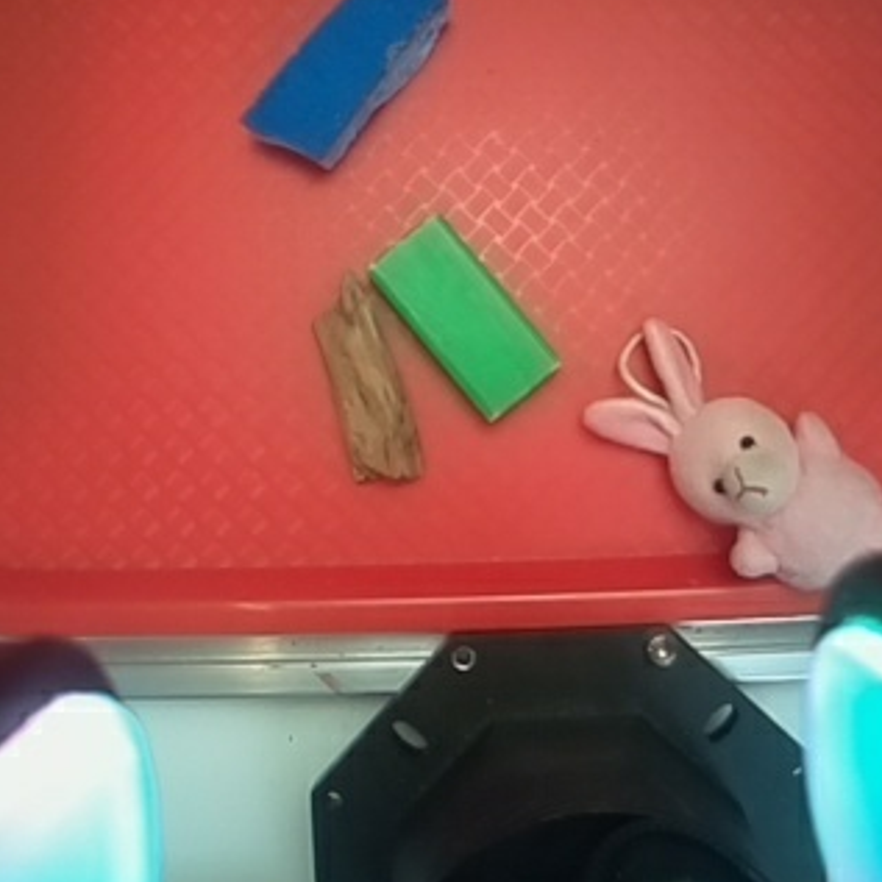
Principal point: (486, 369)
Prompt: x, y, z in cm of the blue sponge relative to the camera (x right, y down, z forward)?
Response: (-4.3, -9.2, 28.0)

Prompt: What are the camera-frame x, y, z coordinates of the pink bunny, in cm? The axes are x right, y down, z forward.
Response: (7.6, 2.6, 25.7)

